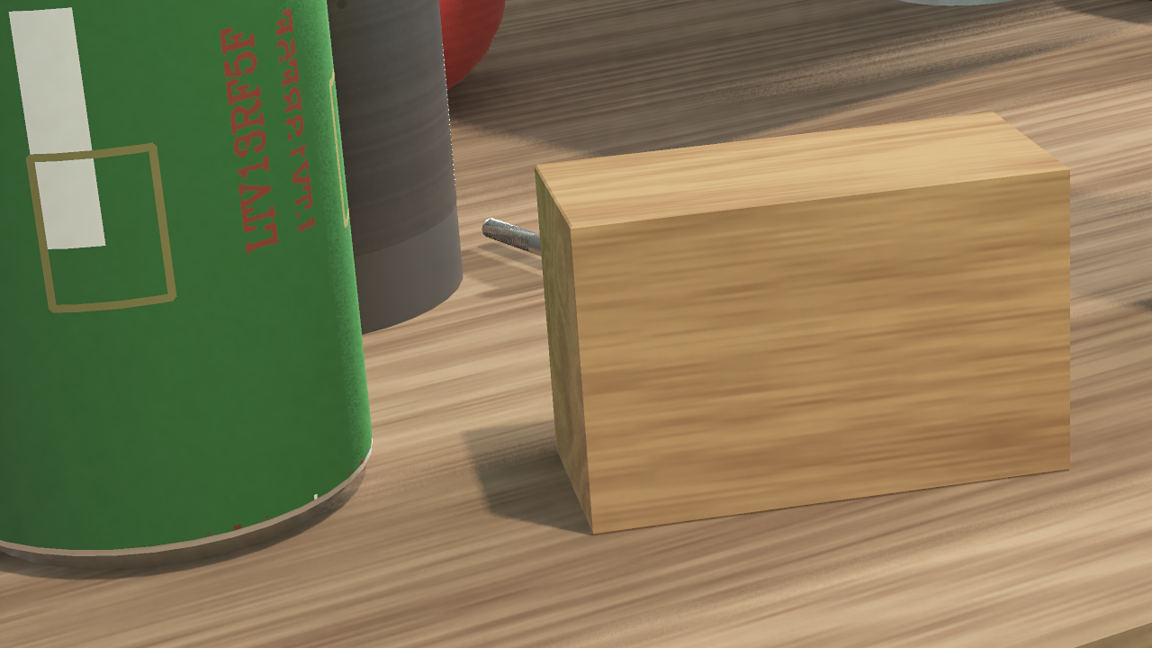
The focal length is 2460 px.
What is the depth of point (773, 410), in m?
0.35
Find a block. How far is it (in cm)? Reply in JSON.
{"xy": [806, 319], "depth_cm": 34.9}
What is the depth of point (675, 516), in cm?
35.5
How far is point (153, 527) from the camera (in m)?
0.35
